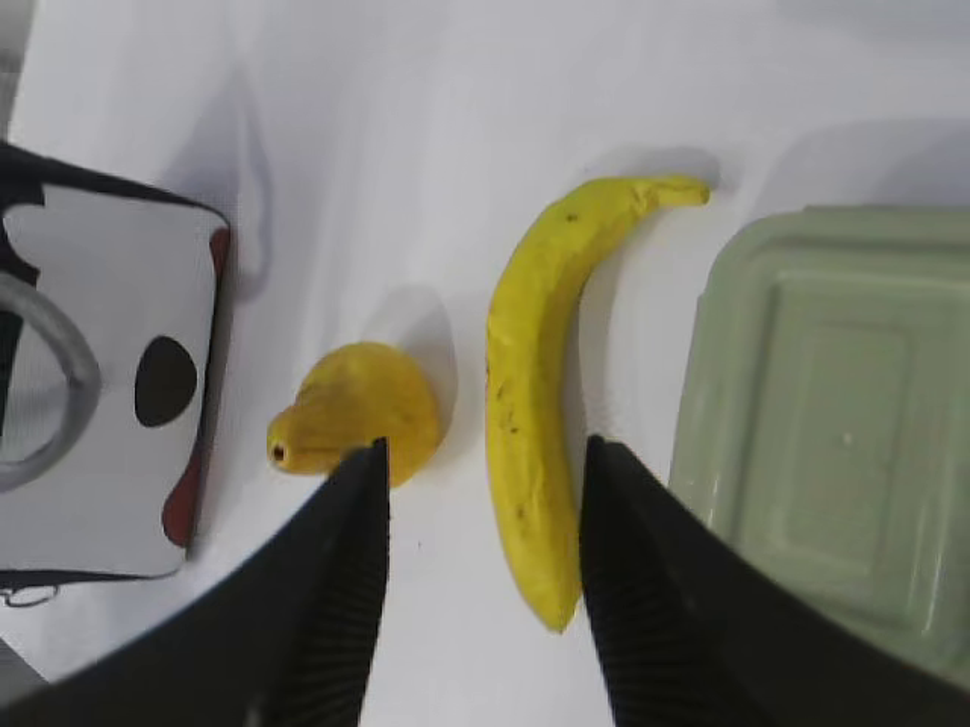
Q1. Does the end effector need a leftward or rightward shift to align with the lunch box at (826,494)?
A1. right

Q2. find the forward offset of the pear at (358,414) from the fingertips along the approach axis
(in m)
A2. about 0.200 m

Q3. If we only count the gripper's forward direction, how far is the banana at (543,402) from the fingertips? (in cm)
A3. about 18.0 cm

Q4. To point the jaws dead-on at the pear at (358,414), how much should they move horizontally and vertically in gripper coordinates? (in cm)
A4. left 5.3 cm and down 10.2 cm

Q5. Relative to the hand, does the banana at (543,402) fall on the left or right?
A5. right

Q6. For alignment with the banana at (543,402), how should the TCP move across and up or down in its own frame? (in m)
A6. right 0.030 m and down 0.086 m

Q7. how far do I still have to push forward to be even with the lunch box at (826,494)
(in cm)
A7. about 8.2 cm

